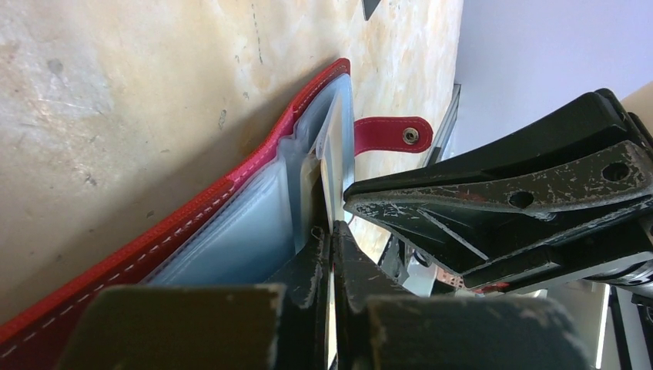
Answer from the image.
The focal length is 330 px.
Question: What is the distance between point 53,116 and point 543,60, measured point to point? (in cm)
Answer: 68.1 centimetres

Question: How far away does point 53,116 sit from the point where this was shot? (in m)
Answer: 0.063 metres

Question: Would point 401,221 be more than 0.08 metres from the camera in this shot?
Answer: yep

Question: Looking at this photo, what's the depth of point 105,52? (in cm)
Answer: 6.9 centimetres

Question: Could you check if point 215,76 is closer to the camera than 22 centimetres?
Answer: yep

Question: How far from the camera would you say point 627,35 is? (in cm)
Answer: 49.7 centimetres

